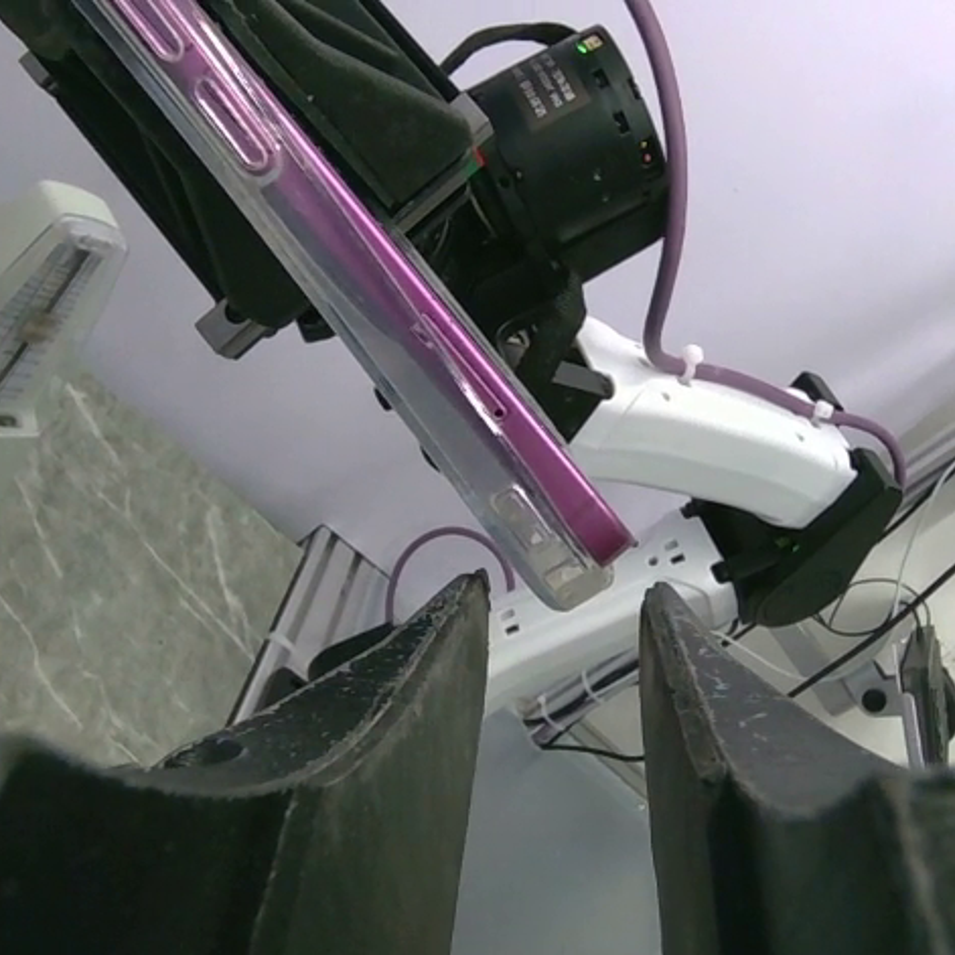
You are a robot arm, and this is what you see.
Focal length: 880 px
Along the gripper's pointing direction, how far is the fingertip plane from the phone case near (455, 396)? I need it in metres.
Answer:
0.007 metres
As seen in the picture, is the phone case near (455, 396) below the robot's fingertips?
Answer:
no
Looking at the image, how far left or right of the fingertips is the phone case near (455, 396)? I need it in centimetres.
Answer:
left 1.4 centimetres
